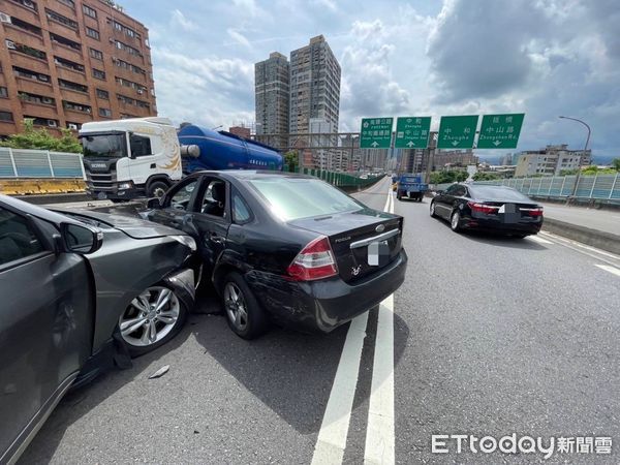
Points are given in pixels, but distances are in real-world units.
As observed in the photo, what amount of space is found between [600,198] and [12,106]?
55.9 m

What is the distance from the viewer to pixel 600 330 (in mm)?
2793

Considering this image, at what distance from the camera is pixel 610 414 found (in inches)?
70.9

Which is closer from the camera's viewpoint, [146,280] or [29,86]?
[146,280]

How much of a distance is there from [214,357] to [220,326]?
496 millimetres

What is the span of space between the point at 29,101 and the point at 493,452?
47.4m

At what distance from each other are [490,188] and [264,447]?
26.3 feet

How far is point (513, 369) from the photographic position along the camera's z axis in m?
2.22

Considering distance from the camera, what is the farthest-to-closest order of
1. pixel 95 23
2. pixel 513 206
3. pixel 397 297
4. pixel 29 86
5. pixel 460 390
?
1. pixel 95 23
2. pixel 29 86
3. pixel 513 206
4. pixel 397 297
5. pixel 460 390

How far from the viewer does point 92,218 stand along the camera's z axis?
103 inches

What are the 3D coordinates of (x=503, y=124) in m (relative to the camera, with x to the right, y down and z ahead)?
(13.46, -7.50, 18.44)

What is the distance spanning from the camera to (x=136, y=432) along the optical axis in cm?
165

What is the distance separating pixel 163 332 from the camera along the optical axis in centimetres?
254

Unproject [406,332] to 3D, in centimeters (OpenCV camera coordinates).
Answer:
(99, 102, 272)

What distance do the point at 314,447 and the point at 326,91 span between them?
66251 millimetres

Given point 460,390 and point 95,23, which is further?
point 95,23

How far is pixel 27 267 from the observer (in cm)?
149

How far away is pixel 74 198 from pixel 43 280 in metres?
15.2

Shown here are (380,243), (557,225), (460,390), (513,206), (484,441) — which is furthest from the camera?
(557,225)

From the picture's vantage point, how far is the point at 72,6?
34.5 metres

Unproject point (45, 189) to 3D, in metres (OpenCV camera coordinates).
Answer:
(-13.19, -2.14, 13.26)

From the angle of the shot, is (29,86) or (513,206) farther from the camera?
(29,86)

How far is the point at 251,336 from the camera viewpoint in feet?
8.14
